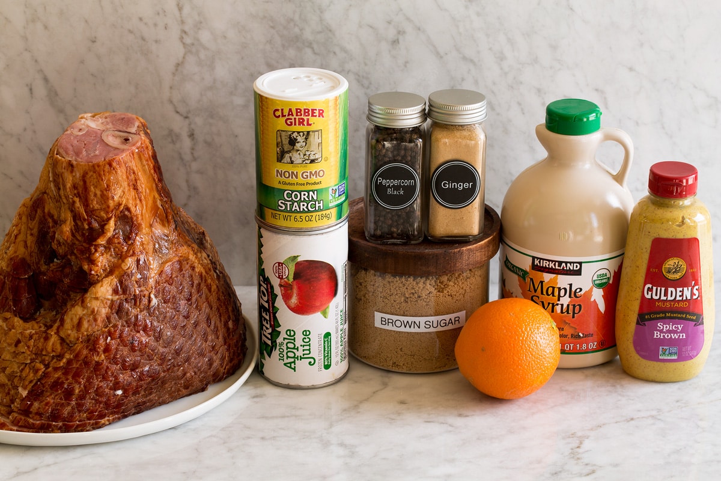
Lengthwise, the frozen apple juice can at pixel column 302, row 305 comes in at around 11.8 cm.
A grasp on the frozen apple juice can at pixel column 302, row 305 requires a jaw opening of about 6.6 cm.
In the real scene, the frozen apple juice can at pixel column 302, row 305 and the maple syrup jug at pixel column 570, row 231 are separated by 21.2 cm, point to point.
